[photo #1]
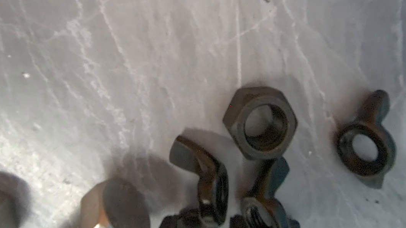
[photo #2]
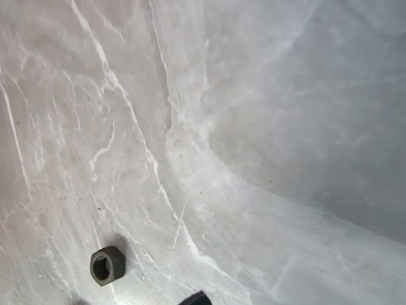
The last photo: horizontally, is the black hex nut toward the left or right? left
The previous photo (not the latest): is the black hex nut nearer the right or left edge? right
